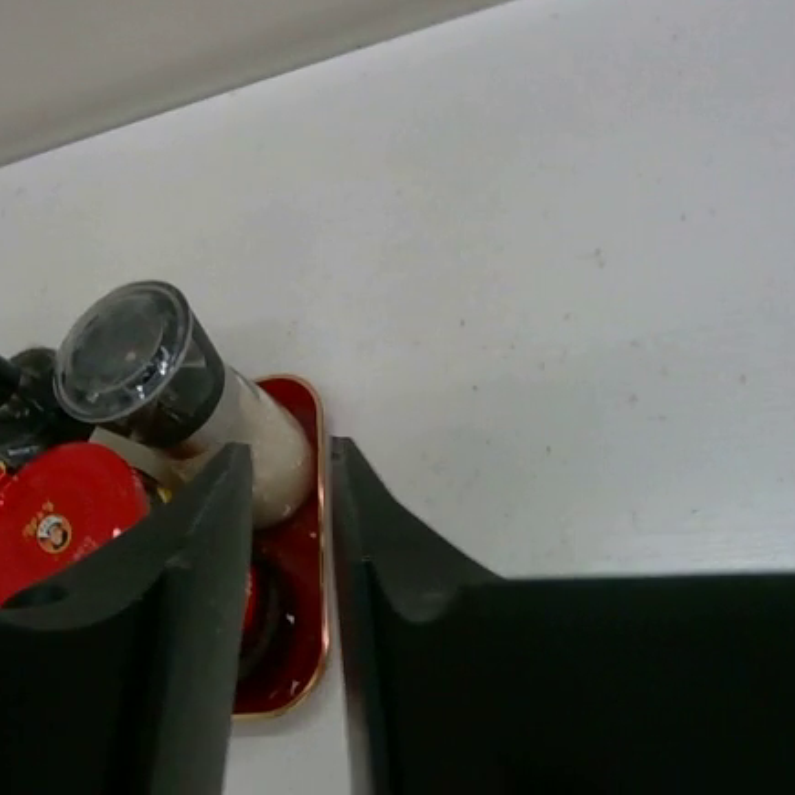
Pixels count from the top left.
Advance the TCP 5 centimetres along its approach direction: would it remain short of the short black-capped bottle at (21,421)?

Yes

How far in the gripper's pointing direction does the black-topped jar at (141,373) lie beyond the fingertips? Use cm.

Roughly 8.4 centimetres.

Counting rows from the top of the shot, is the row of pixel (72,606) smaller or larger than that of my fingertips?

The row number is larger for pixel (72,606).

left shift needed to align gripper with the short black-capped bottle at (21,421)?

Yes

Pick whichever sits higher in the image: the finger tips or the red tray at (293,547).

The finger tips are higher in the image.

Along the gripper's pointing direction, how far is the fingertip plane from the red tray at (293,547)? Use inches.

About 2.9 inches, forward only.

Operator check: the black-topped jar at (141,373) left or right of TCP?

Left, I think.

